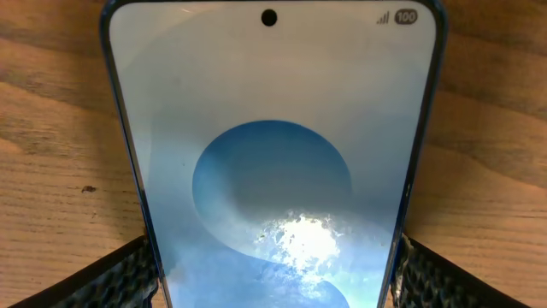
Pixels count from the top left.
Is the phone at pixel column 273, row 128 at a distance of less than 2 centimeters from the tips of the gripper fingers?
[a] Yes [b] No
[b] No
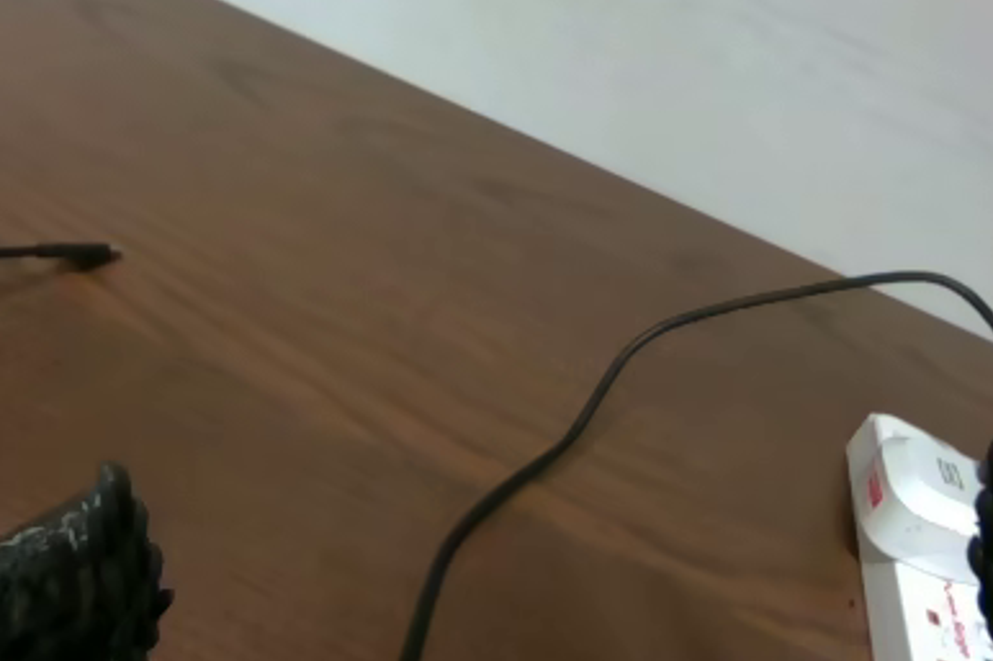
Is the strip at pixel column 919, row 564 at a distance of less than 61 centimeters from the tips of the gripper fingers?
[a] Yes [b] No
[a] Yes
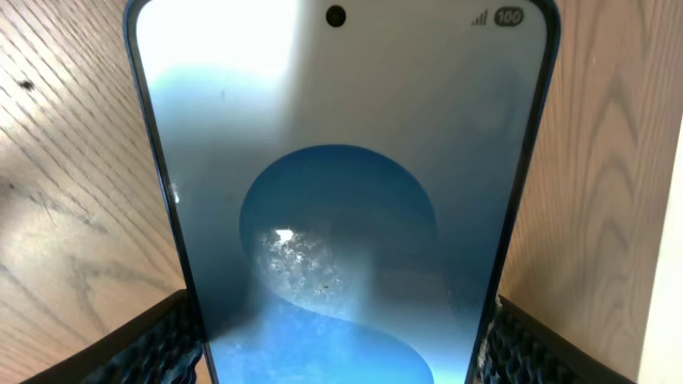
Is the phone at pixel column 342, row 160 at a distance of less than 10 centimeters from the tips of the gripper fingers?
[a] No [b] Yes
[b] Yes
